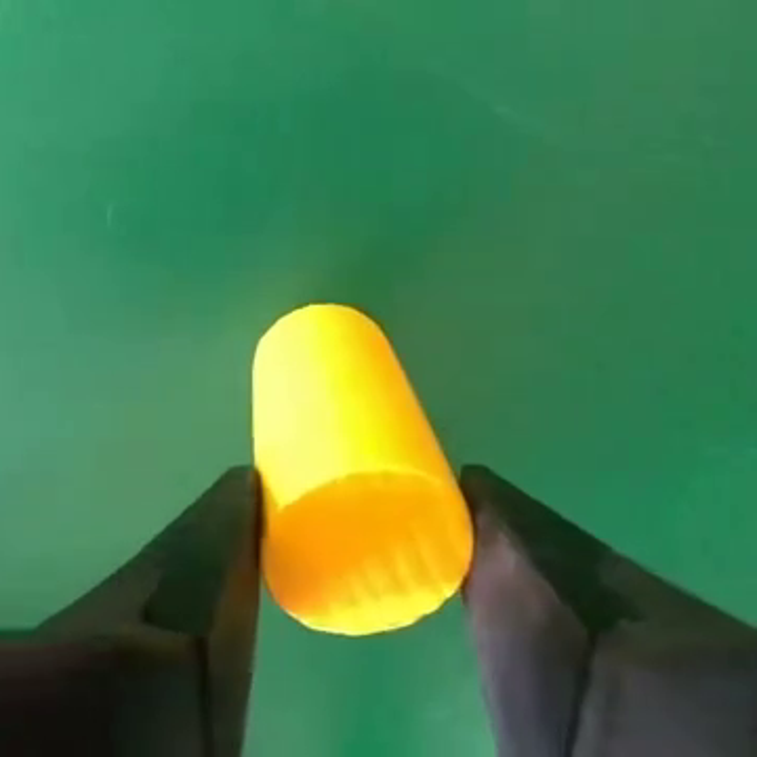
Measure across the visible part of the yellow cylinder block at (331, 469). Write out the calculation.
True size ≈ 2.7 cm
Edges: (259, 476), (445, 460)
Apparent size = √((445 - 259)² + (476 - 460)²) = 187 px
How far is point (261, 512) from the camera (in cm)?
9.3
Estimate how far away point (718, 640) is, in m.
0.06
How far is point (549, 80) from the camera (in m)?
0.12
